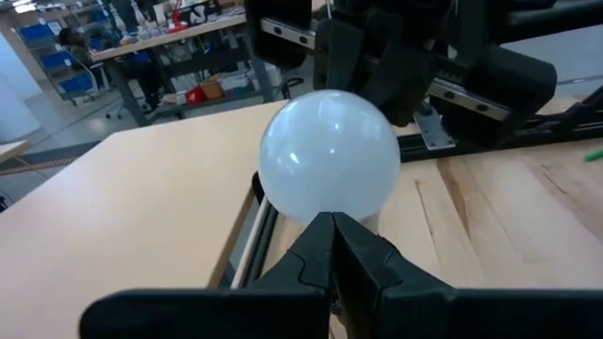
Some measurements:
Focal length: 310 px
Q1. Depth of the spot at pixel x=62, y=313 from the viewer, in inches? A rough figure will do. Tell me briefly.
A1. The range from the camera to the spot at pixel x=62, y=313 is 18 in.

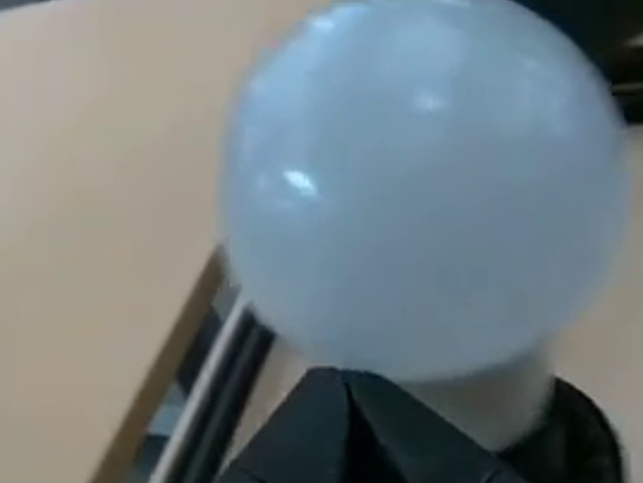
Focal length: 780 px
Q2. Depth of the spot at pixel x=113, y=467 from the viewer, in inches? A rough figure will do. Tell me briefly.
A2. The range from the camera to the spot at pixel x=113, y=467 is 18 in.

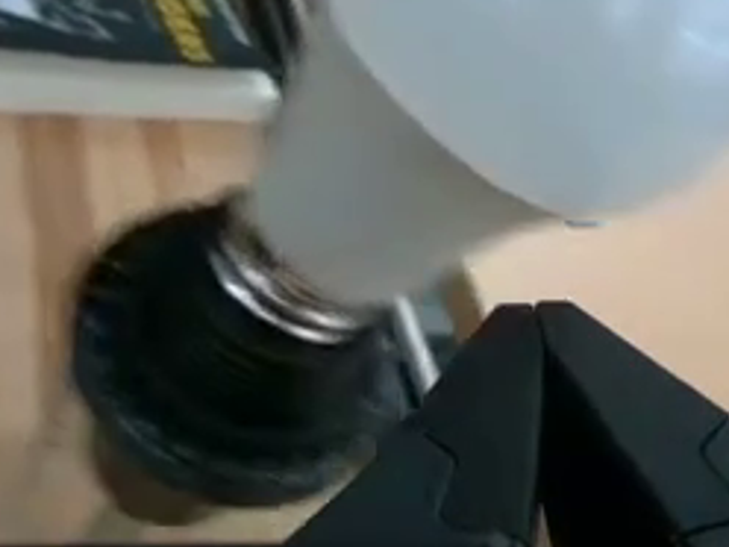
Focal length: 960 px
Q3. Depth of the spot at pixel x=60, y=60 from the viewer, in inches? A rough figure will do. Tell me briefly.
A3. The range from the camera to the spot at pixel x=60, y=60 is 17 in.

